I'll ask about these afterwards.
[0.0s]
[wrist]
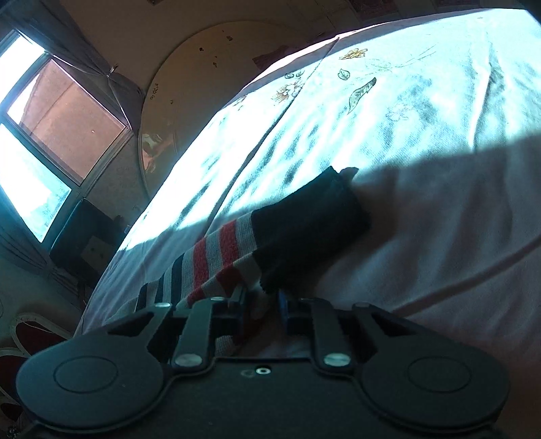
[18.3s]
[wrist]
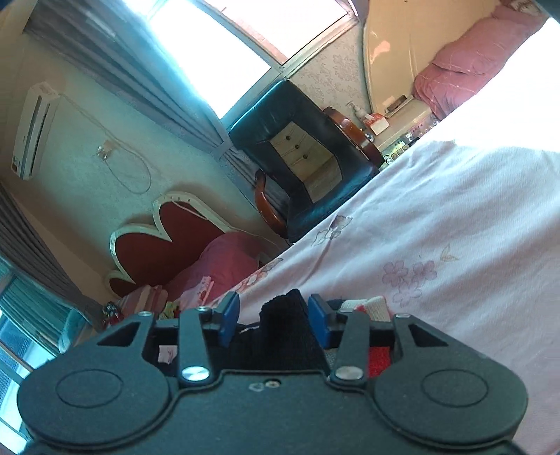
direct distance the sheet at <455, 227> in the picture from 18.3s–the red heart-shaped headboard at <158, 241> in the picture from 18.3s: 191 cm
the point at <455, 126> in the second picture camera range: 19 cm
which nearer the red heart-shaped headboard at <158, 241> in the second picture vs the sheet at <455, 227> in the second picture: The sheet
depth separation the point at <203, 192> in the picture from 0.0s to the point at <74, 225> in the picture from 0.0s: 86 cm
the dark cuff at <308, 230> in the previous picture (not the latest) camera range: 17 cm
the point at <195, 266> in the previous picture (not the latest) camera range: 23 cm
